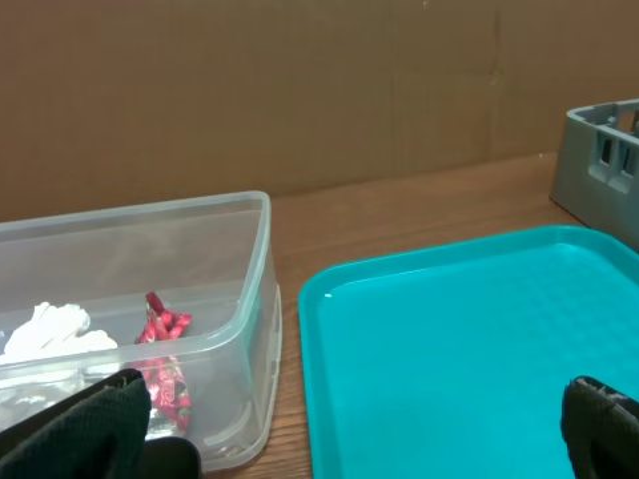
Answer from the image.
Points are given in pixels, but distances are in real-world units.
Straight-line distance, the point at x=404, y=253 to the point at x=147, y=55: 384 millimeters.
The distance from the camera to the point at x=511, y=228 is 464 millimeters.
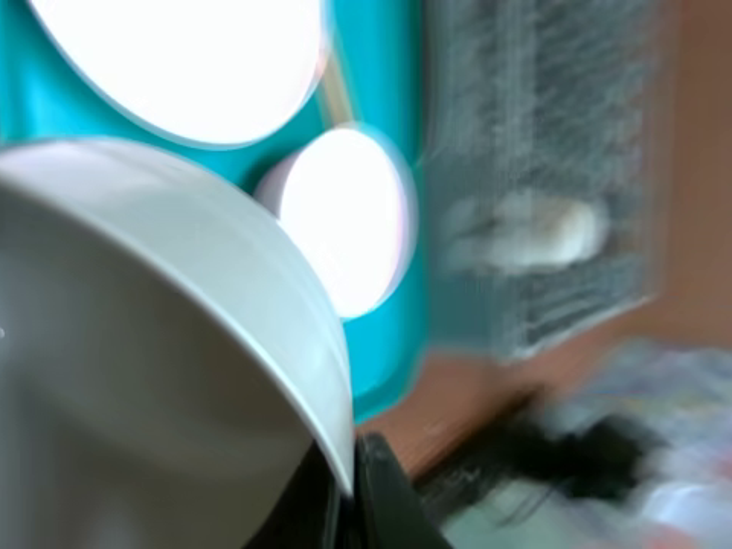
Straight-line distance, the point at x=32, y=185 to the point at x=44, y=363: 86 millimeters.
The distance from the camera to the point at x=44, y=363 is 125 millimeters.
